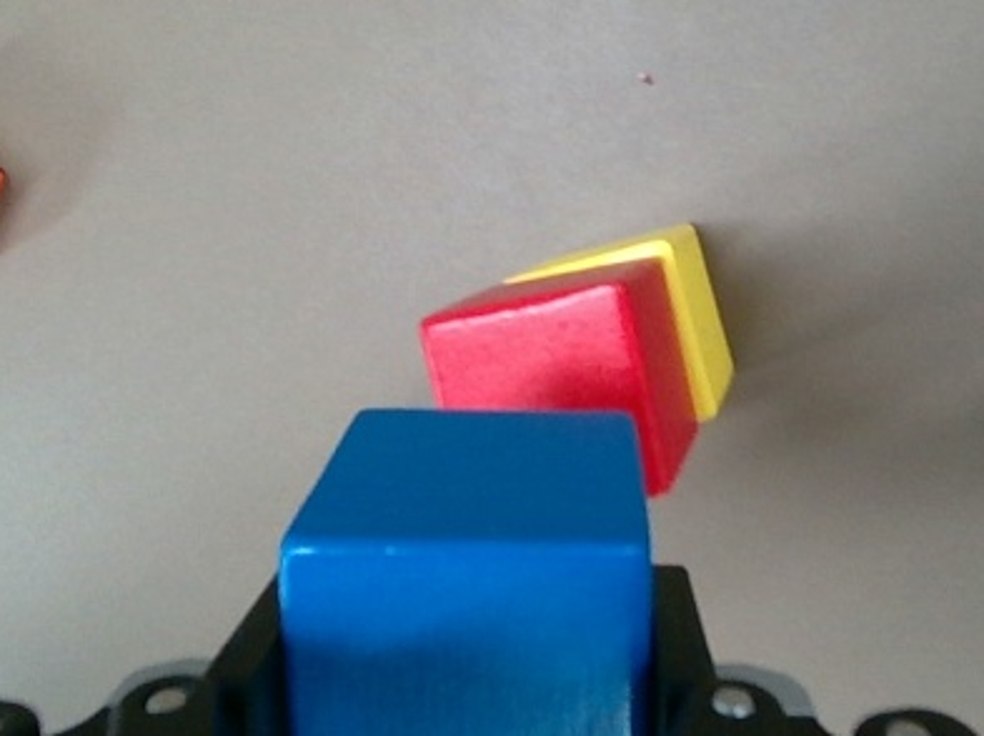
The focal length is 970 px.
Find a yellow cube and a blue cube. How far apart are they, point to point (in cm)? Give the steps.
Yellow cube: pixel (677, 249), depth: about 26.5 cm
Blue cube: pixel (464, 557), depth: about 12.7 cm
Offset in the image plane: about 6.3 cm
Depth offset = 26.5 - 12.7 = 13.8 cm
Total distance = sqrt(offset in the image plane^2 + depth offset^2) = sqrt(6.3^2 + 13.8^2) = 15.2 cm
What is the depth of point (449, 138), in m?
0.32
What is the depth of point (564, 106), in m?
0.31
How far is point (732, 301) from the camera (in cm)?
30.0
